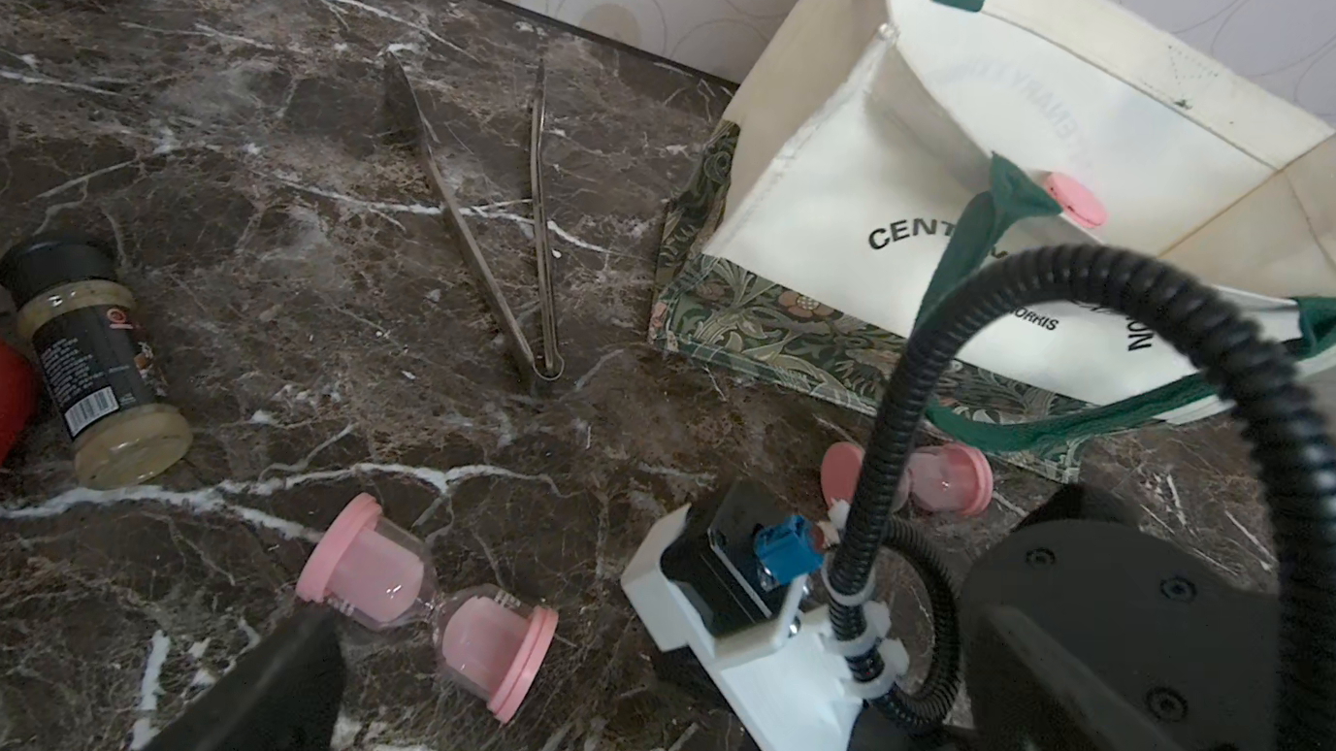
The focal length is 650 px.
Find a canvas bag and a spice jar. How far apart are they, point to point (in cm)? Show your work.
Canvas bag: at (889, 182), depth ≈ 31.1 cm
Spice jar: at (100, 373), depth ≈ 26.9 cm
Offset in the image plane ≈ 35.0 cm
Depth offset = 31.1 - 26.9 = 4.2 cm
Distance = √(offset in the image plane² + depth offset²) = √(35.0² + 4.2²) = 35.3 cm
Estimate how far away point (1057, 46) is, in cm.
40.2
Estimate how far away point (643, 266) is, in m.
0.450
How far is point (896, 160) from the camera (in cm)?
29.8
